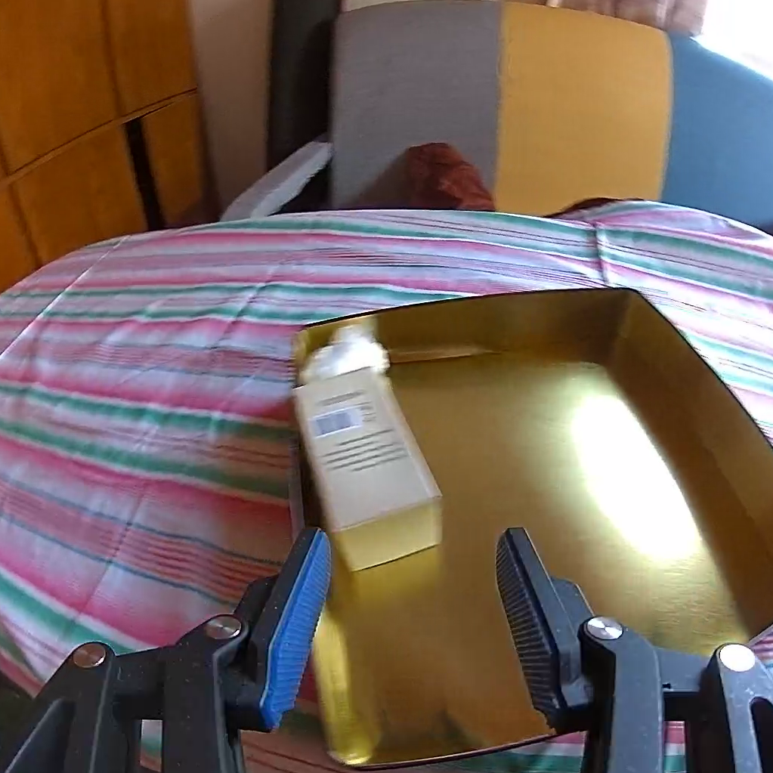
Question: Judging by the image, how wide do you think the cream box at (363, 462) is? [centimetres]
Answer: 5.3 cm wide.

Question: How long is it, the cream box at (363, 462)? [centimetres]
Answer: Around 10.8 cm long.

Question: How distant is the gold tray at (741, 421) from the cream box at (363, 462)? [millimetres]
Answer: I'd say 240 mm.

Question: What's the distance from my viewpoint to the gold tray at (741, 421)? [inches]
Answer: Its depth is about 9.7 in.

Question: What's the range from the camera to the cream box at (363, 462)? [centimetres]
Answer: 22.7 cm from the camera.

